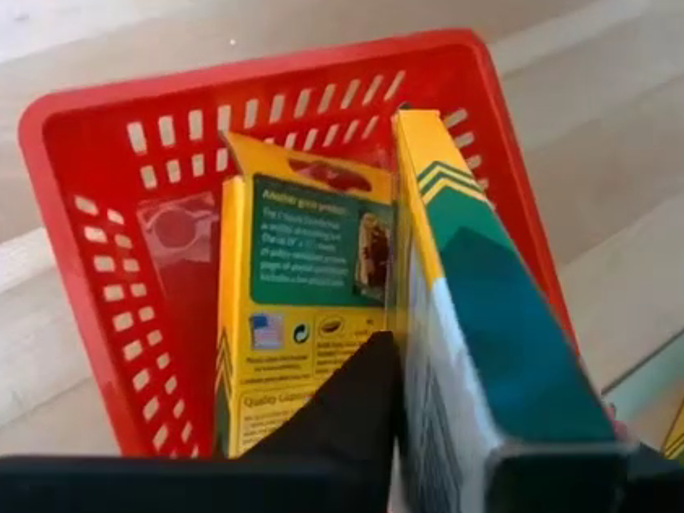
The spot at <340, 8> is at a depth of 19.1 centimetres.
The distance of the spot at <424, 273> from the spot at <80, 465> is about 4.5 centimetres.
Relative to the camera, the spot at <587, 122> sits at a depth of 22.0 centimetres.
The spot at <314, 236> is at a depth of 14.5 centimetres.
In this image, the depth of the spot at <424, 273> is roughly 6.9 centimetres.
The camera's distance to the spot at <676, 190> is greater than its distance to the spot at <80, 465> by 19.6 centimetres.
